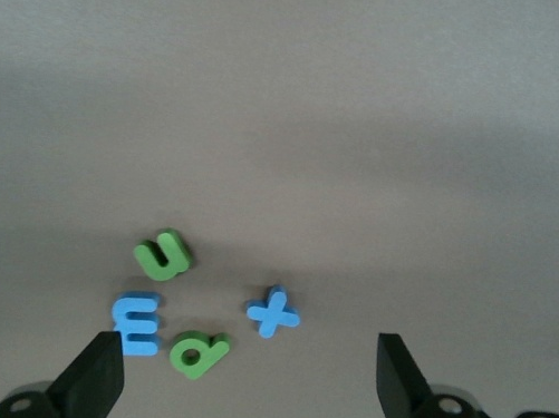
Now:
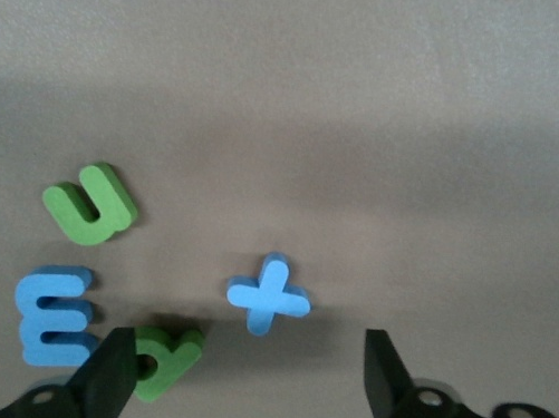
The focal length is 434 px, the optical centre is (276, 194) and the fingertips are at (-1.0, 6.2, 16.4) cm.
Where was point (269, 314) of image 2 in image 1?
[273, 325]
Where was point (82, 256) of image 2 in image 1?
[155, 286]
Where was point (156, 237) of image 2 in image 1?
[202, 275]
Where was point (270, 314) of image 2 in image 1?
[274, 325]
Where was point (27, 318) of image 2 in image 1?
[118, 324]
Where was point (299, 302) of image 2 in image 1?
[293, 317]
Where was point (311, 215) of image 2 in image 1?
[302, 262]
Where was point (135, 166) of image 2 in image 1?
[191, 230]
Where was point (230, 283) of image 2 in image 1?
[248, 305]
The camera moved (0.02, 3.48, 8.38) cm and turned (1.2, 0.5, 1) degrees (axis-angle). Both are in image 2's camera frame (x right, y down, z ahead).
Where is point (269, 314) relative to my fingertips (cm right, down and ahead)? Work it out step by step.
In image 1: (273, 325)
Lens distortion: small, but the point shifts too little to triangulate reliably
Depth by eye ≈ 15.3 cm
Right of the camera = (x - centre x) × depth / focal length = (269 - 276) × 15.3 / 434 = -0.2 cm
Down from the camera = (y - centre y) × depth / focal length = (314 - 194) × 15.3 / 434 = 4.2 cm
Offset = (right, down, depth) - fingertips = (-0.2, 4.2, 15.3) - (-1.0, 6.2, 16.4) = (0.8, -2.0, -1.1) cm
Would the fingertips close on that exact spot? no
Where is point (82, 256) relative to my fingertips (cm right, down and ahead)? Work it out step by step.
In image 1: (155, 286)
Lens distortion: small
With the camera's turn undone = (155, 286) rotated by (-1.2, -0.5, -1) degrees = (152, 298)
Disparity in x = 152 - 82 = 70 px
Pixels from centre = 152 - 276 = -124 px
Depth = (focal length × move right - pixels from centre × move ahead) / disparity = (434 × 0.02 - (-124) × 8.38) / 70 = (8.68 - (-1039.12)) / 70 = 1047.8 / 70 = 15.0 cm
Right of the camera = (x - centre x) × depth / focal length = (82 - 276) × 15.0 / 434 = -6.7 cm
Down from the camera = (y - centre y) × depth / focal length = (256 - 194) × 15.0 / 434 = 2.1 cm
Offset = (right, down, depth) - fingertips = (-6.7, 2.1, 15.0) - (-1.0, 6.2, 16.4) = (-5.7, -4.1, -1.4) cm
Would the fingertips close on that exact spot? no
